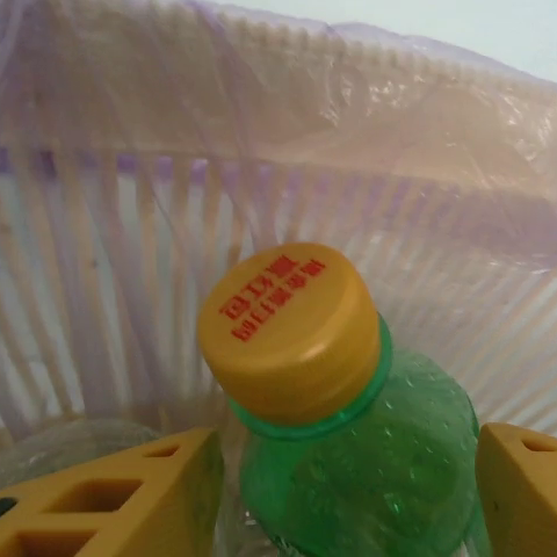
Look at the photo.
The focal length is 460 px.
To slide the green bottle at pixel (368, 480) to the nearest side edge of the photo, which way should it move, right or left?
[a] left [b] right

[b] right

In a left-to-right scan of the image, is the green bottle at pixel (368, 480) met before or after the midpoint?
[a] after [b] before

[a] after

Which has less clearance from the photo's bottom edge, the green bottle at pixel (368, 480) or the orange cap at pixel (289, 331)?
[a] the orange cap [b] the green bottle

[b] the green bottle

